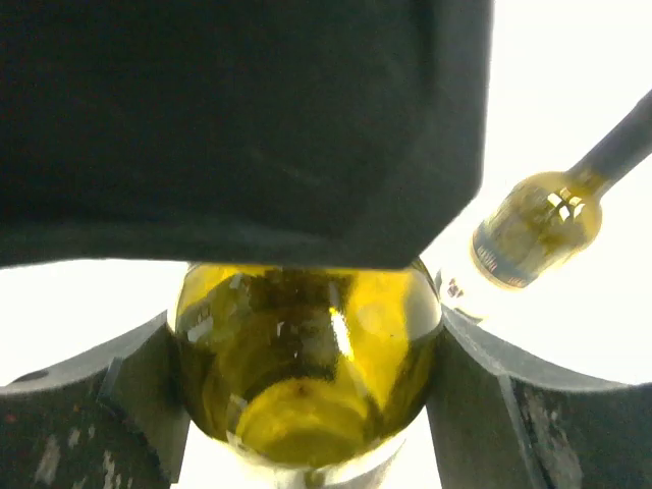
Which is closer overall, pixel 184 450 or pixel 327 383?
pixel 327 383

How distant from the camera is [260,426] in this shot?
0.275 feet

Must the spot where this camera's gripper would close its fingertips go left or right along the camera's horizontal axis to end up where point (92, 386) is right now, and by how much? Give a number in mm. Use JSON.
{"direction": "left", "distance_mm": 36}

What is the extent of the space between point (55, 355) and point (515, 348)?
1.267ft

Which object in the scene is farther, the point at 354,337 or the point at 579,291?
the point at 579,291

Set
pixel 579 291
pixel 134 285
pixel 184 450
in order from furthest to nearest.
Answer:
pixel 579 291 > pixel 134 285 > pixel 184 450

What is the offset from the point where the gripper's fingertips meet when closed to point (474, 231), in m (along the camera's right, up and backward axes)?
(0.137, 0.034, -0.212)

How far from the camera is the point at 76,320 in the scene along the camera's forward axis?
0.364 metres

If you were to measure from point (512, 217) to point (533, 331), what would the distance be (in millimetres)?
231

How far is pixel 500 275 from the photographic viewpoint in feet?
1.096

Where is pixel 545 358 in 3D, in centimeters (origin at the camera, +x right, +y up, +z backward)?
(25.2, -12.9, -46.1)

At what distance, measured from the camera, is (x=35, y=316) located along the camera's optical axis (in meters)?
0.357

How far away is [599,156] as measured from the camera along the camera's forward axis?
26.5 centimetres

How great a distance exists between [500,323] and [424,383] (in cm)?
41.1

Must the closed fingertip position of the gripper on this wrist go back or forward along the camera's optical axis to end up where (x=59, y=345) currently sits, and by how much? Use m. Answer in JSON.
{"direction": "forward", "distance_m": 0.200}

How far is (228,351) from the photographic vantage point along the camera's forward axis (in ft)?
0.288

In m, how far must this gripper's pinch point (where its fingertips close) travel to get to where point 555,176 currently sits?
0.242

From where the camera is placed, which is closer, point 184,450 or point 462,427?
point 462,427

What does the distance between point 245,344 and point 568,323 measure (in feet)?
1.727

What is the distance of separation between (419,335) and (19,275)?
418 millimetres

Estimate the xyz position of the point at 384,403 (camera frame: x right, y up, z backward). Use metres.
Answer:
(0.012, -0.035, -0.089)

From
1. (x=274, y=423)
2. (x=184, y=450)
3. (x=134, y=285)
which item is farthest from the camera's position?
(x=134, y=285)

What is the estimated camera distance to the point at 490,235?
0.333m

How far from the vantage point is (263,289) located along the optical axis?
0.089m

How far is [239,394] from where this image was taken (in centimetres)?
8.6

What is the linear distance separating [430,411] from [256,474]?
53 millimetres

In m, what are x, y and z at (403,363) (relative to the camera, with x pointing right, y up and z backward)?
(0.017, -0.027, -0.093)
